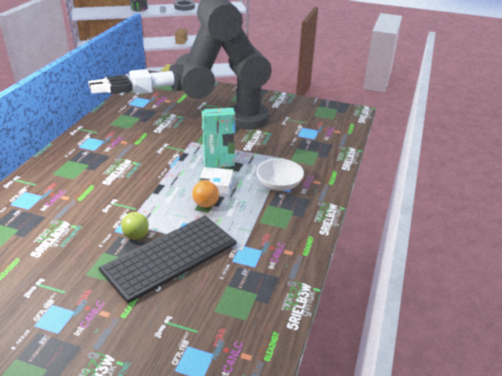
As the crow flies, the point at x=233, y=82 to the box at x=219, y=137 is 7 feet.
Measured from the camera, the point at x=86, y=183 is 5 feet away.
The distance between the lens and the box at x=219, y=137 is 5 feet.
Looking through the camera, the bowl at x=279, y=174 is about 5 feet away.
From the lens, the keyboard at x=165, y=258 is about 4 feet away.
